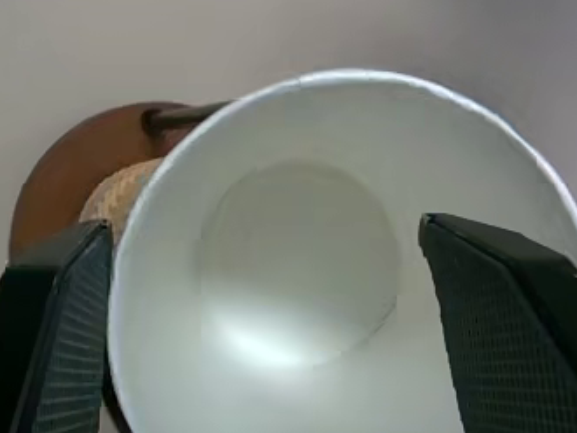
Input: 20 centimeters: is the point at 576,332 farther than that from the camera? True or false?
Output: False
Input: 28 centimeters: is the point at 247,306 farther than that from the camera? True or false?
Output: False
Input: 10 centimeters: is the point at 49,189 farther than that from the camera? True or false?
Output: True
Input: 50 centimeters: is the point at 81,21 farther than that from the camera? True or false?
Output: False
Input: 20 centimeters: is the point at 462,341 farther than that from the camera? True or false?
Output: False
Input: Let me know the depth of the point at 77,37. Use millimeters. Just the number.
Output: 232
